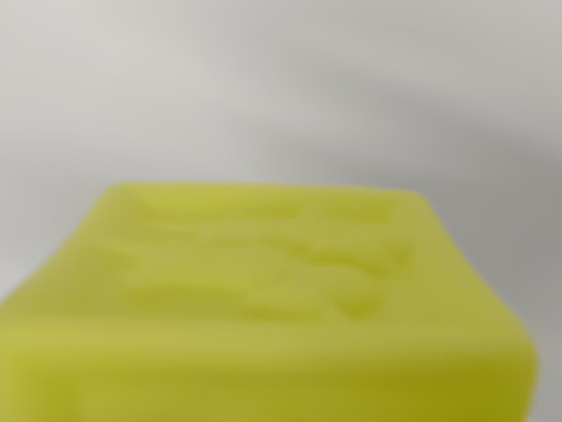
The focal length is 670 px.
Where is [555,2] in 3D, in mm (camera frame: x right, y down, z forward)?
(86, -65, 213)

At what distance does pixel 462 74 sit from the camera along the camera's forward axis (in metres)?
0.219

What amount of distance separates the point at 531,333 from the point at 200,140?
13.7cm

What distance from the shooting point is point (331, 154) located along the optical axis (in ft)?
0.741

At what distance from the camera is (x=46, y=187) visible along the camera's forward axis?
0.226m

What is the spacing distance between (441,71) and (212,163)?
8.0cm

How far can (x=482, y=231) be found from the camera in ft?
0.775

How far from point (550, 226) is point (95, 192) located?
0.156 metres

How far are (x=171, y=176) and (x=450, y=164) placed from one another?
0.308ft

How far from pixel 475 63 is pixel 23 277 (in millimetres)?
169

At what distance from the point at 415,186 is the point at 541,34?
0.062m

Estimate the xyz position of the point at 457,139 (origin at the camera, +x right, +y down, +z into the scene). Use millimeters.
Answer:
(58, -24, 226)

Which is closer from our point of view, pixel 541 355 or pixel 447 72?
pixel 447 72

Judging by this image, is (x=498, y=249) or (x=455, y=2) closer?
(x=455, y=2)

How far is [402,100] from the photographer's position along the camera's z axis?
0.221 metres

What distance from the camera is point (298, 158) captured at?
22.6 cm

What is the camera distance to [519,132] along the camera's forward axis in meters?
0.226

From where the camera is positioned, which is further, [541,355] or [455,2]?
[541,355]

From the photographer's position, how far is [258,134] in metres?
0.223

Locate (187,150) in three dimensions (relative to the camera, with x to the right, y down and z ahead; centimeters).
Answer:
(-3.1, -2.0, 22.4)

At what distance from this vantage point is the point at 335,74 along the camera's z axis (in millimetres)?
218
